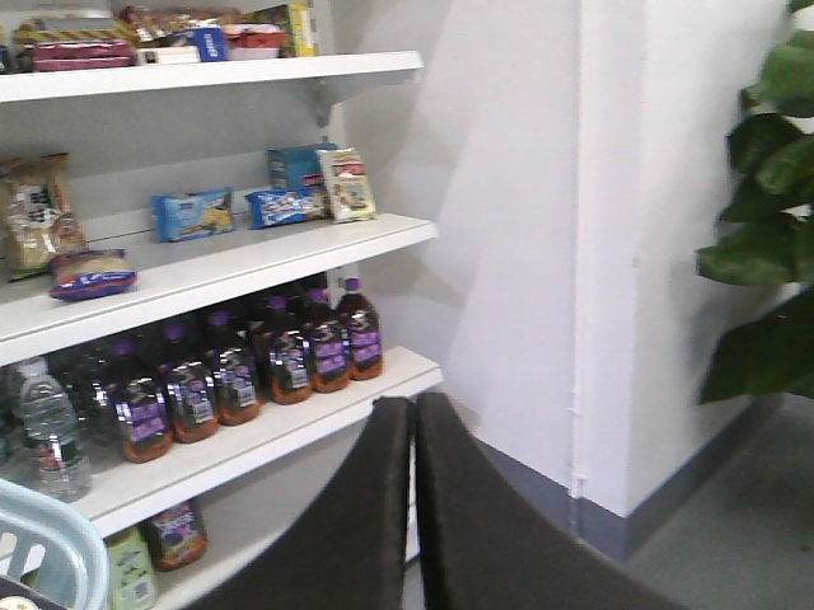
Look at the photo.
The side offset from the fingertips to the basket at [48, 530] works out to 18.7 centimeters to the left.
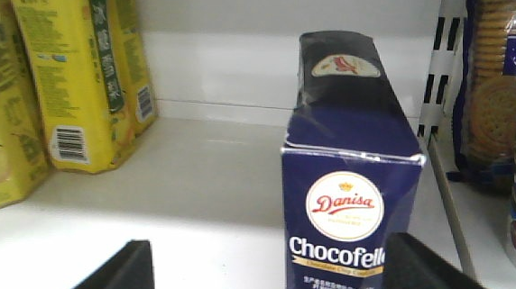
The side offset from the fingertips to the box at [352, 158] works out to 2.6 centimeters to the right.
